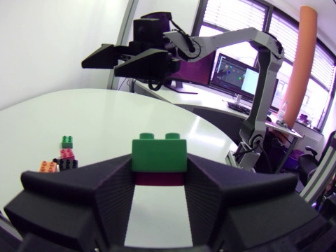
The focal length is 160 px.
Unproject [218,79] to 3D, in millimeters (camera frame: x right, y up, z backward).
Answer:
(562, 500, -1658)

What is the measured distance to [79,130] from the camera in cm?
46.3

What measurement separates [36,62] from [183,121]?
785 mm

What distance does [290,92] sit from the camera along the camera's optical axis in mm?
1574

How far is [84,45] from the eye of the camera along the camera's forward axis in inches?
31.74

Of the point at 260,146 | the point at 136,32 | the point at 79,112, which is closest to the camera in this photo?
the point at 136,32

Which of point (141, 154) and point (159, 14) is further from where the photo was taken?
point (159, 14)

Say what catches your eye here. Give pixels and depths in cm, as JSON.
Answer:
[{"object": "green brick", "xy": [159, 154], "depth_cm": 9.2}]

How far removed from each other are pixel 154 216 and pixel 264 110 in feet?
1.454

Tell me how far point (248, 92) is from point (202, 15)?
4.050 ft

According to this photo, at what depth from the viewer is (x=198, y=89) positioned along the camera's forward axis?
1828 mm

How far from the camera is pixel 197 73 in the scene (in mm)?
1471

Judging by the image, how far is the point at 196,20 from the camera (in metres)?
1.814

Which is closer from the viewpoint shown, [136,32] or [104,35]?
[136,32]

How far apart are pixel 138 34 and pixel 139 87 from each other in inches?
47.59

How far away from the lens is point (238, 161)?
18.56 inches

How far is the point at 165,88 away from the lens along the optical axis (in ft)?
4.675

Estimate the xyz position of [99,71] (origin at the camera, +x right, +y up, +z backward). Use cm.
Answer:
(-53.6, 41.8, -110.5)
